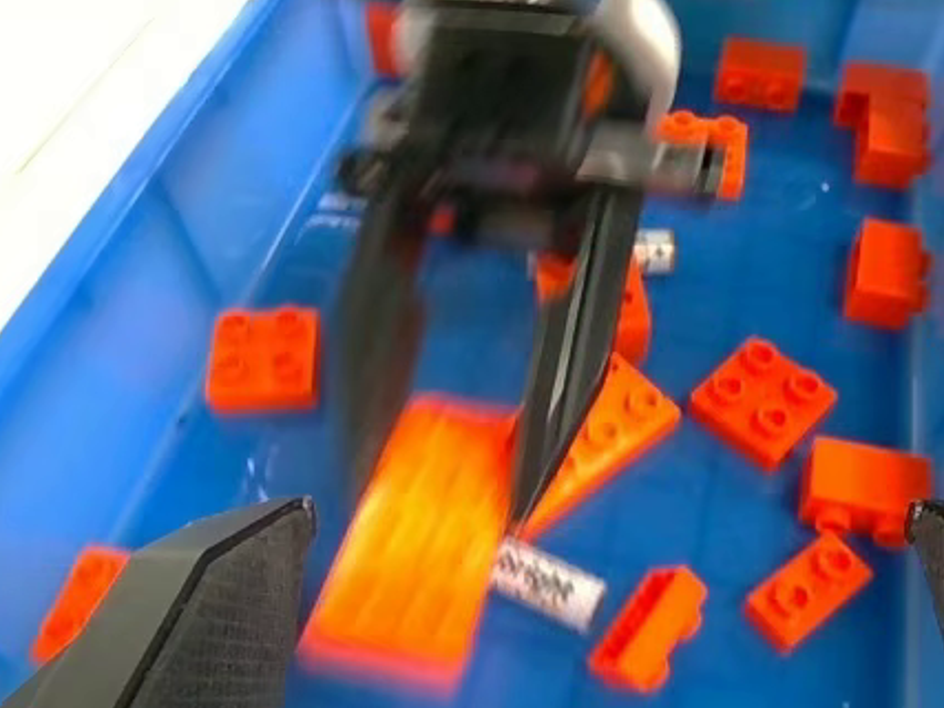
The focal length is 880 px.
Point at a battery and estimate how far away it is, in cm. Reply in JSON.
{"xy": [547, 582], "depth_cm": 21.0}
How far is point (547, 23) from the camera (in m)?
0.168
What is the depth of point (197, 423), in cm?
24.8
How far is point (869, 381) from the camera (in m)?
0.253
